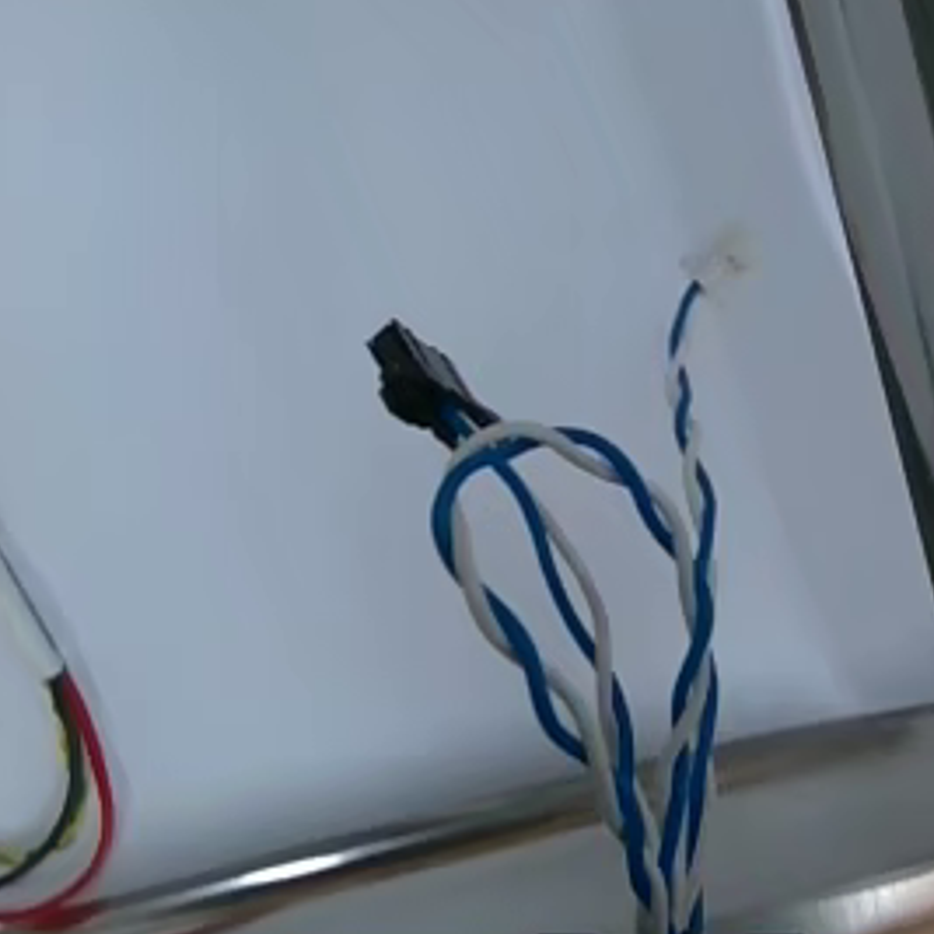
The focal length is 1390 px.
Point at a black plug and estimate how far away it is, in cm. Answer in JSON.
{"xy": [418, 383], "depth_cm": 21.0}
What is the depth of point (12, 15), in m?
0.195
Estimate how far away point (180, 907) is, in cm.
23.3
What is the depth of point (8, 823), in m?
0.231
